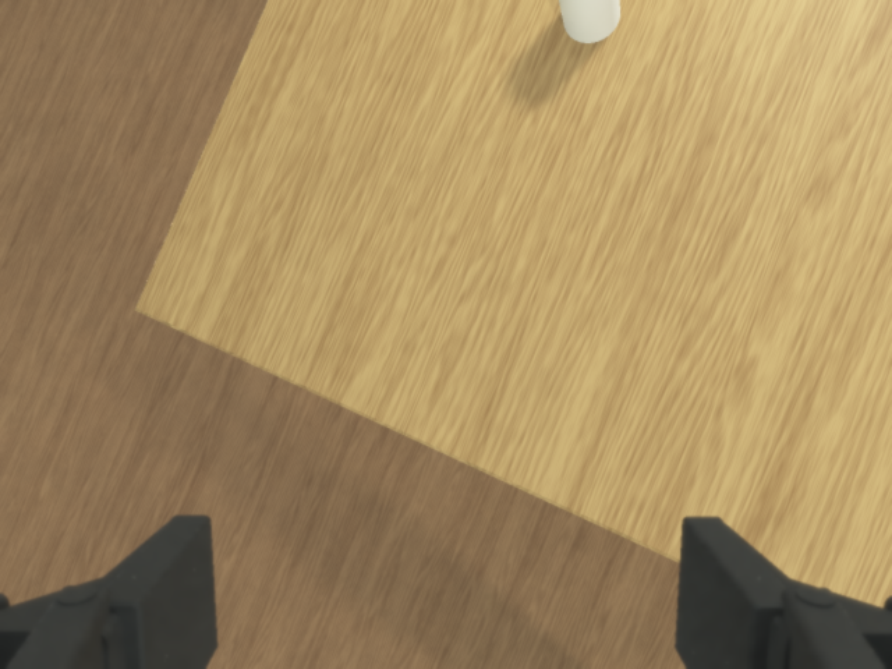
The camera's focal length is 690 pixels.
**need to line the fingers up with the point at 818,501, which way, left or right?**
Right.

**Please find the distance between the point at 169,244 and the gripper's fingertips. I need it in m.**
Approximately 0.395 metres.

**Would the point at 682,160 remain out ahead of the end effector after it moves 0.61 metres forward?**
No.

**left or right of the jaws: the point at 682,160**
Right.

